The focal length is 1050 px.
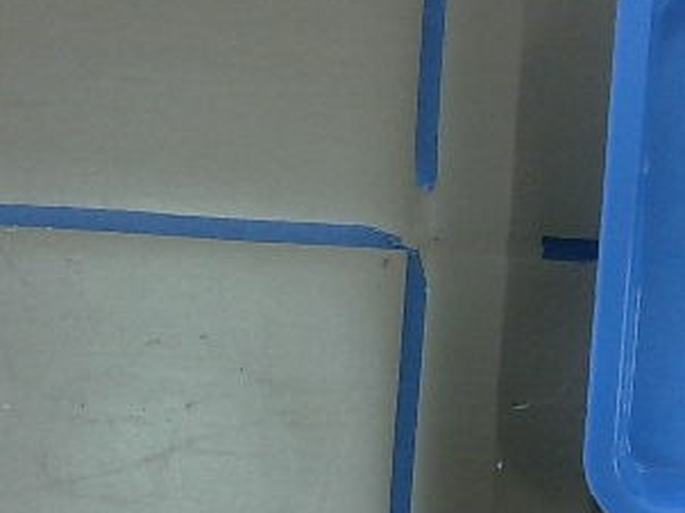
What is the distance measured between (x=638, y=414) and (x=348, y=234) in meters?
0.158

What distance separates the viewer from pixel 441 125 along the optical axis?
47.8cm

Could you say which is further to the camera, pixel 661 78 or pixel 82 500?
pixel 82 500

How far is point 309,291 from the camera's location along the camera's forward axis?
48.6 cm

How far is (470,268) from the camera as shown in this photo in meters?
0.481

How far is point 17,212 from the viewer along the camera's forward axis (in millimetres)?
491

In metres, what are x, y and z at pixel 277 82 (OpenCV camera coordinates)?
(-0.029, -0.079, 0.481)

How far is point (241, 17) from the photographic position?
1.573ft

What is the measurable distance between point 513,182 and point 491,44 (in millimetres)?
63

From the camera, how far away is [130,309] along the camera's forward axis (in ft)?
1.613

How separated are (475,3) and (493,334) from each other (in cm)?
15.0

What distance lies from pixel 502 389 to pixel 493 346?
0.82 inches

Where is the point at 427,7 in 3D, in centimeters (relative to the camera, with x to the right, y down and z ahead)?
(3.8, -11.2, 47.4)

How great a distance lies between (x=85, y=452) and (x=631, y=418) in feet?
0.839

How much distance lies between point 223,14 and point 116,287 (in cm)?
13.4

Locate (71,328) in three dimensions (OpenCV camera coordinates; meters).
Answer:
(-0.126, 0.033, 0.494)

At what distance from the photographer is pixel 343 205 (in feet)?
1.584

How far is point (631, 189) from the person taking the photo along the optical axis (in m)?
0.443

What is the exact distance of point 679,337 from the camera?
47.7 centimetres
